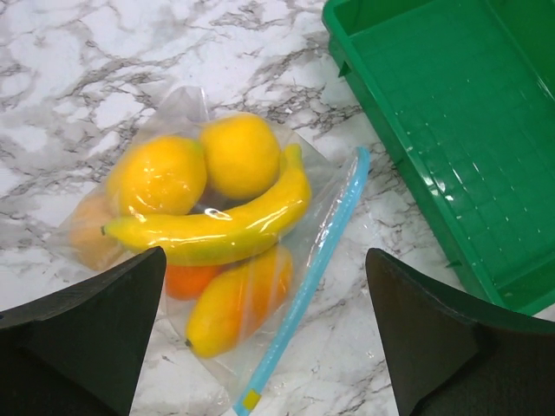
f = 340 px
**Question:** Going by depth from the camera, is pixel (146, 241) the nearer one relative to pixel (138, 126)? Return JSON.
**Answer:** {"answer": true}

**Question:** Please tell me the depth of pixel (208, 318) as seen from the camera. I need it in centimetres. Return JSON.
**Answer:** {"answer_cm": 26.5}

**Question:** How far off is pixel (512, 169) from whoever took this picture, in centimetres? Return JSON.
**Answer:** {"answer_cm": 39.2}

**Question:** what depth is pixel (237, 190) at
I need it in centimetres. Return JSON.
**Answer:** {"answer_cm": 29.1}

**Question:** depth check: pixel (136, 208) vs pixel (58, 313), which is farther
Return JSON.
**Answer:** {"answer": "pixel (136, 208)"}

